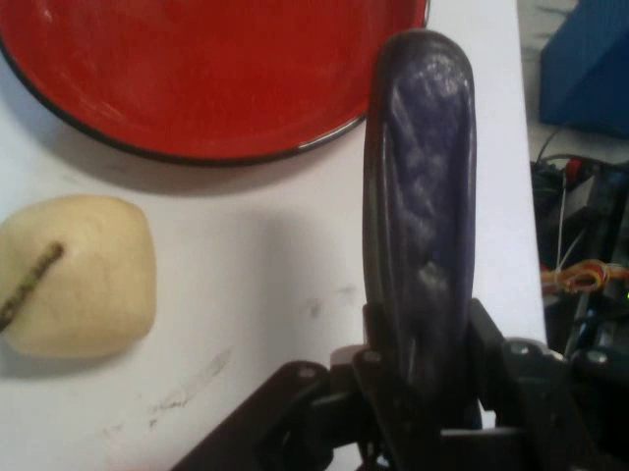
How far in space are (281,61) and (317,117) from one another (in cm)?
4.3

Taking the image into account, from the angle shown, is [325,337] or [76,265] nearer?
[76,265]

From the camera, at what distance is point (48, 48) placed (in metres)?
0.325

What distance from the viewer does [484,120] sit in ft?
1.193

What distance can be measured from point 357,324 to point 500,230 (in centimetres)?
10.2

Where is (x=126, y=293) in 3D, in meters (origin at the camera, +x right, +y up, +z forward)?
(-0.075, -0.024, 0.237)

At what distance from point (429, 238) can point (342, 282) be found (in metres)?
0.155

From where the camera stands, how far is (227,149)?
0.307 m

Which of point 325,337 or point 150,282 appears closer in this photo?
point 150,282

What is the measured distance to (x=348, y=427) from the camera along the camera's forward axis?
0.440 feet

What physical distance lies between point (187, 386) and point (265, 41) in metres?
0.203

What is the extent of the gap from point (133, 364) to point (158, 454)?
0.044 m

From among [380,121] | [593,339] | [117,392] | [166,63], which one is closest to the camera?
[380,121]

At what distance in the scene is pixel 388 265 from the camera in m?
0.167

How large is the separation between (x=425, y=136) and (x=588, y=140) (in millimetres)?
1009

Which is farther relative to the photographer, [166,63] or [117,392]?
[166,63]

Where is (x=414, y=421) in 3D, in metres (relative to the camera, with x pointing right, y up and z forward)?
(0.017, -0.033, 0.105)

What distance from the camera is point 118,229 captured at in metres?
0.237

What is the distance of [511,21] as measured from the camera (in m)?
0.390

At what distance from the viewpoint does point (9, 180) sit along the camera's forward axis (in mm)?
314

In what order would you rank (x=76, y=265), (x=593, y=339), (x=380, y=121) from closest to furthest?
(x=380, y=121) < (x=76, y=265) < (x=593, y=339)

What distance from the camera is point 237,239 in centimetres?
31.9

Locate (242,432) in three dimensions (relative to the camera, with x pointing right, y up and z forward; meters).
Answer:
(-0.013, -0.036, 0.110)
